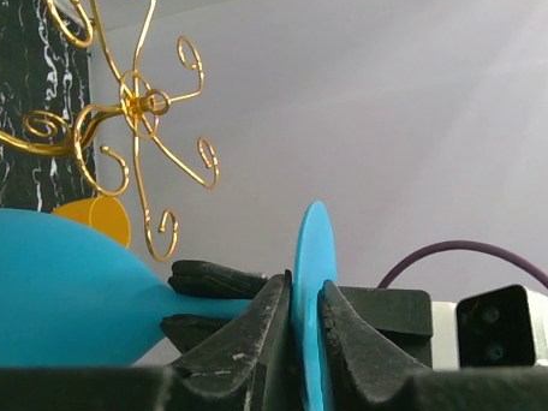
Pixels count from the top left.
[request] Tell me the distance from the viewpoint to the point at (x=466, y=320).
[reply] 229 millimetres
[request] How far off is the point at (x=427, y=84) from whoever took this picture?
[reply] 788 millimetres
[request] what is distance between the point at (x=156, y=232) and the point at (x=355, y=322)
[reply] 817 millimetres
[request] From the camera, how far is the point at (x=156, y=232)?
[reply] 884 millimetres
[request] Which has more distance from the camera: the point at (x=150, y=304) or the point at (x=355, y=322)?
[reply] The point at (x=150, y=304)
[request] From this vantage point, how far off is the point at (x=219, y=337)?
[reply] 94 millimetres
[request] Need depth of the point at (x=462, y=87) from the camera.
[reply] 769 millimetres
